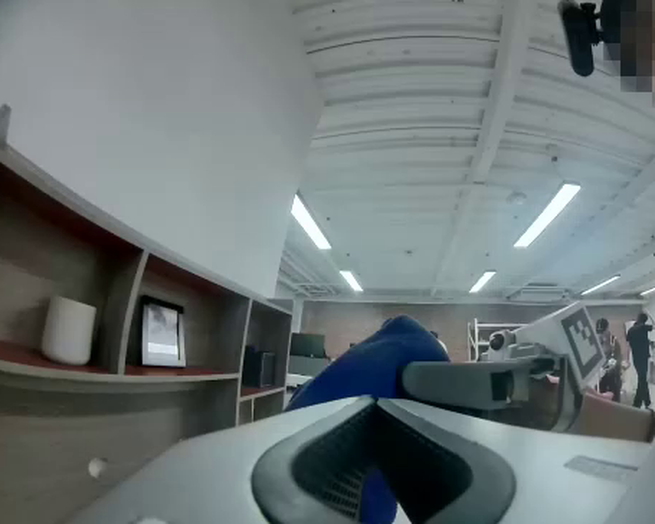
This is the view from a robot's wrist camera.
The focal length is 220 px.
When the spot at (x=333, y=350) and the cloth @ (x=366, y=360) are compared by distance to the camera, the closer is the cloth @ (x=366, y=360).
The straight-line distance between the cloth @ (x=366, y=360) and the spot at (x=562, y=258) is 4928 millimeters.
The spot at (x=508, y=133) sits 1413 millimeters from the camera.
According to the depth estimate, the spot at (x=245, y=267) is 819 millimeters from the camera.
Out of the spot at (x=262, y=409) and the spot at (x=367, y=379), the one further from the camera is the spot at (x=262, y=409).
